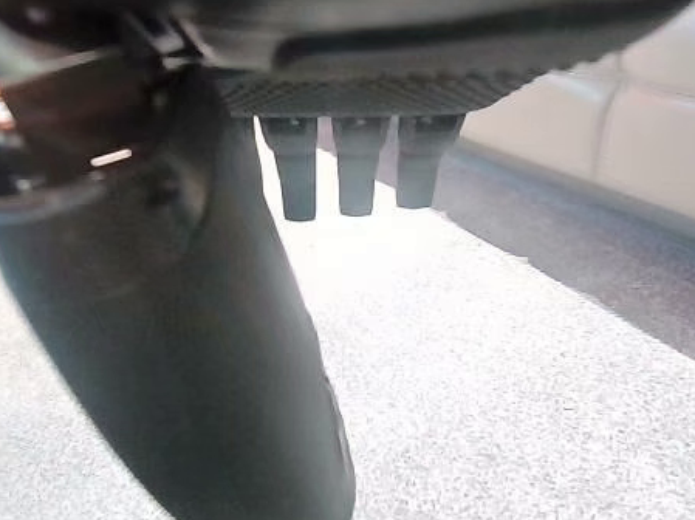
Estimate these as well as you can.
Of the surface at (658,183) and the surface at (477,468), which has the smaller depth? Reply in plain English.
In the comparison between the surface at (658,183) and the surface at (477,468), the closer to the camera is the surface at (477,468).
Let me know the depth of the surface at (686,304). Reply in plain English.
The depth of the surface at (686,304) is 58.6 centimeters.
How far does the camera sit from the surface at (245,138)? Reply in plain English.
The surface at (245,138) appears at a camera distance of 6.6 centimeters.
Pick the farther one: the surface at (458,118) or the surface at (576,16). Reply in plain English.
Between the surface at (576,16) and the surface at (458,118), the one that lies farther from the camera is the surface at (458,118).
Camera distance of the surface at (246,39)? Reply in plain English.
Seen from the camera, the surface at (246,39) lies at a depth of 5.0 centimeters.
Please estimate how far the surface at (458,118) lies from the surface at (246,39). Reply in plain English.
The 3D distance between the surface at (458,118) and the surface at (246,39) comes to 5.8 centimeters.
